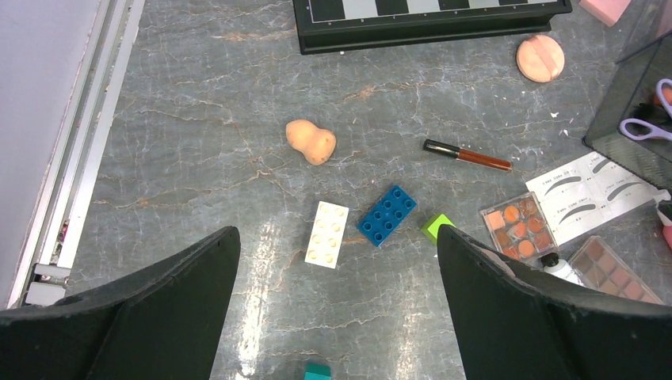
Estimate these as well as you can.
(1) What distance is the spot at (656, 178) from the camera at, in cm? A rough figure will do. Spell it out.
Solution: Forty centimetres.
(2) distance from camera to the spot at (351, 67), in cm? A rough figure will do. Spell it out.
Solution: Forty centimetres.
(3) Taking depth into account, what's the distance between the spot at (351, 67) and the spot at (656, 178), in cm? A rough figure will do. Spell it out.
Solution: Thirty-eight centimetres.
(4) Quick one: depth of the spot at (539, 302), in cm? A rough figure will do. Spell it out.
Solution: Seven centimetres.
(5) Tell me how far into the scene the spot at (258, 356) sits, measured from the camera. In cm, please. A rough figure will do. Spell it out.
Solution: Thirty-four centimetres.
